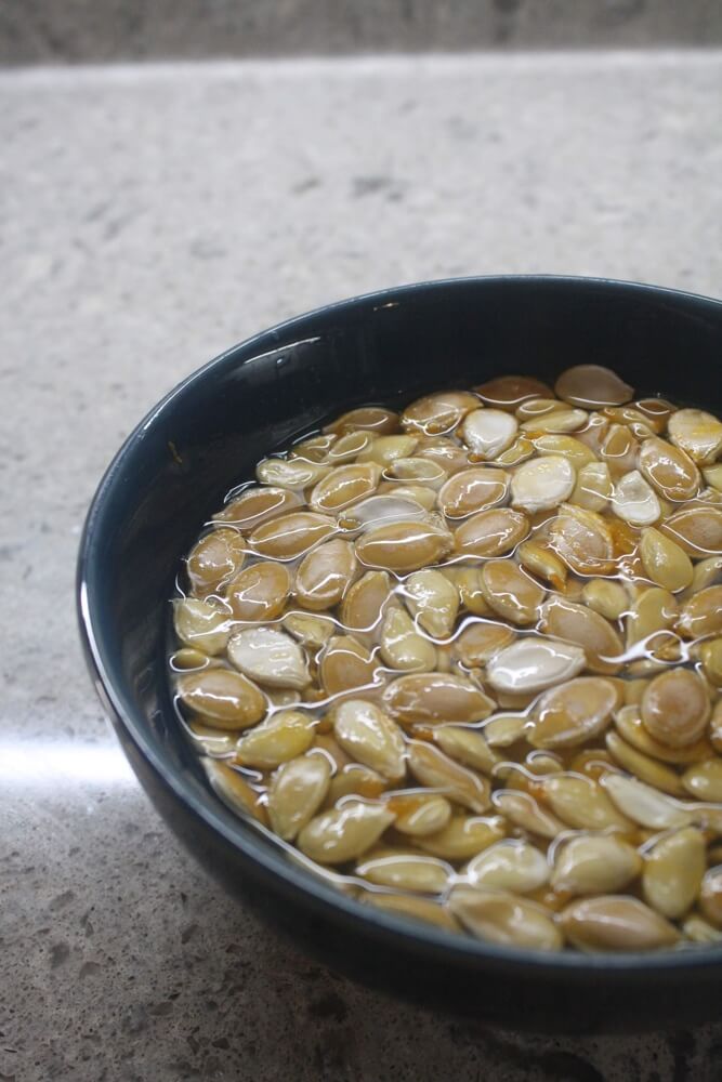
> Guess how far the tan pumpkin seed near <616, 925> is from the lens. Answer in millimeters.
about 232 millimeters
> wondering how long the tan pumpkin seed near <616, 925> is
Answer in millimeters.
about 17 millimeters
